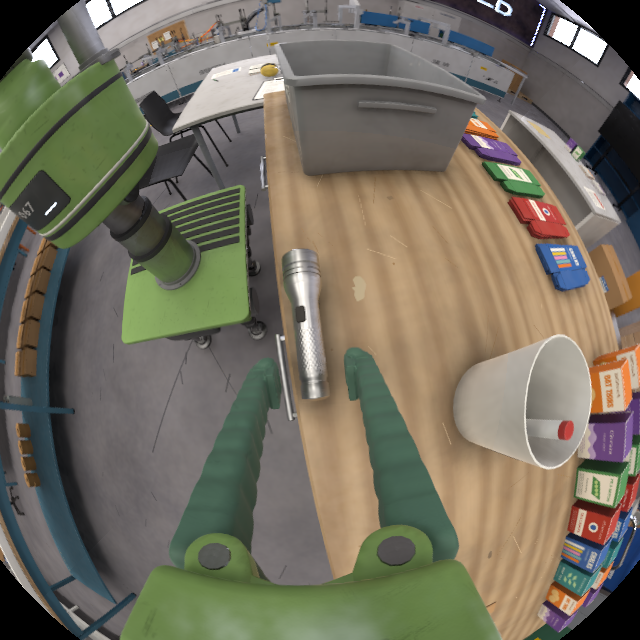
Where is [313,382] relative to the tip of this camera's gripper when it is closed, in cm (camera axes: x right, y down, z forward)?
(0.1, 1.0, 0.6)

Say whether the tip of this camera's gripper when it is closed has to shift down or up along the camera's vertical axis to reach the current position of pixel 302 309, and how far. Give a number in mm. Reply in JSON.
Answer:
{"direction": "up", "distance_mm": 63}

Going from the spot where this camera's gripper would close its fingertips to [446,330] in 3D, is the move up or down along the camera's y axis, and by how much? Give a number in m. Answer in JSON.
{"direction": "up", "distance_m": 0.039}

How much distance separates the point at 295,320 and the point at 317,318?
0.076 ft

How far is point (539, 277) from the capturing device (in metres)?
0.296

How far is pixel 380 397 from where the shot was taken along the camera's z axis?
5.21 inches

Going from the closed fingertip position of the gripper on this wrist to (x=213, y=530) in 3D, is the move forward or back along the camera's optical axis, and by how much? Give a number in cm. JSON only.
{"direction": "back", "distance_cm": 18.0}

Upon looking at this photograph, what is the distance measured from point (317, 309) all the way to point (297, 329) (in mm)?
31

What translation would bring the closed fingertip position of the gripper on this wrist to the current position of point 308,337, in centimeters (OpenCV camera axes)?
(-0.4, -3.5, 1.6)

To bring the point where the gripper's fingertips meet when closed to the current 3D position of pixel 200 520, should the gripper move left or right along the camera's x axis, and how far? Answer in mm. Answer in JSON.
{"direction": "left", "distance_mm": 30}

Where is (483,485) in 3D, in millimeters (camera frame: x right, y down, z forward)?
(217, 220, 214)

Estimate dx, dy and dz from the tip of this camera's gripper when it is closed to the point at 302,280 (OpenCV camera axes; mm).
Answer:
(-11, -94, 23)

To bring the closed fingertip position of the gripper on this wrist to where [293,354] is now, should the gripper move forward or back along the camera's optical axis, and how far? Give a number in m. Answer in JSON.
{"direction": "forward", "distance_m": 0.044}

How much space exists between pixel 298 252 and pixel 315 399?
15.7 cm

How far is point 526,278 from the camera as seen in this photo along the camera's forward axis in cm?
29.5

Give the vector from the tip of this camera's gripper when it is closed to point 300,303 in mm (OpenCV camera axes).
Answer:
(-13, -70, 24)

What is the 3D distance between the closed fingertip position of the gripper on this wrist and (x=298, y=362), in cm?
2.5

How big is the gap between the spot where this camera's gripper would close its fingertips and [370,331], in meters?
0.092

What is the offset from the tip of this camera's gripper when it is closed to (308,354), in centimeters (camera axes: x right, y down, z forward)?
(-0.4, -1.8, 1.2)

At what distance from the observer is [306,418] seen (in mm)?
251
